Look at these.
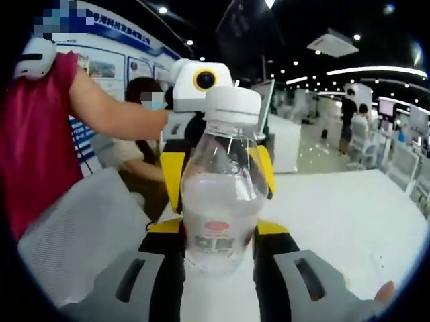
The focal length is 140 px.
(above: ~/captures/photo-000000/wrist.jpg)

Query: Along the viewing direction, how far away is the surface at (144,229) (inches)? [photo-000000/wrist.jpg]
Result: 12 inches.
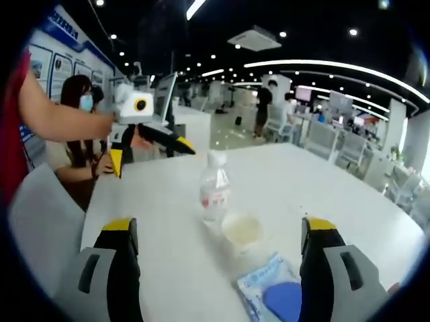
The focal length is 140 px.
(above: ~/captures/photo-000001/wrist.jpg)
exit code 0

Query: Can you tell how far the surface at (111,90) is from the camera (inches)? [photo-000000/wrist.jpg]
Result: 46 inches.
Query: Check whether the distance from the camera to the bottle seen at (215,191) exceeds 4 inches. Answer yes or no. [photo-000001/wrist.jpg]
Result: Yes.
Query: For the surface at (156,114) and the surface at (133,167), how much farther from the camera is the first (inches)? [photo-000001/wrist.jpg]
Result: 7 inches.
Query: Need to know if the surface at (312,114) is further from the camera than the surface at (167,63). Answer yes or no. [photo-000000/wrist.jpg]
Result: Yes.
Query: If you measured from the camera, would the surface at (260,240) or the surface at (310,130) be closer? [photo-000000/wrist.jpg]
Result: The surface at (260,240).
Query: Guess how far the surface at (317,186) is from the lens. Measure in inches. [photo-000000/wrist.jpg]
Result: 18 inches.
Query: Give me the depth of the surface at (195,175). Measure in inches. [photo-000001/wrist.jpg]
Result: 20 inches.
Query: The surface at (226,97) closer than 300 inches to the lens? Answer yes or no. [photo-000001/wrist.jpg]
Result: Yes.
